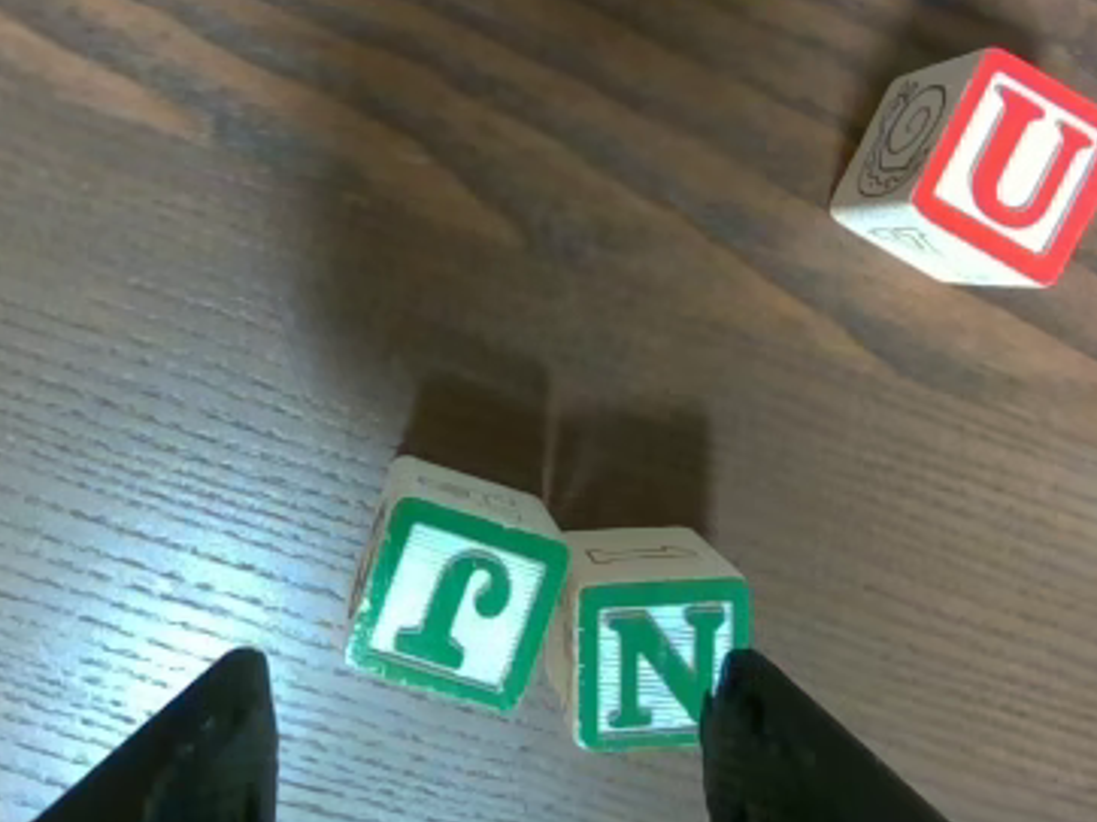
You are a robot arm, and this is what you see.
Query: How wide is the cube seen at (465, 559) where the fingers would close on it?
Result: About 31 millimeters, judging by the image.
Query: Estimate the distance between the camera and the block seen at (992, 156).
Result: Maybe 160 millimeters.
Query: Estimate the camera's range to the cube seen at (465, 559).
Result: Close to 157 millimeters.
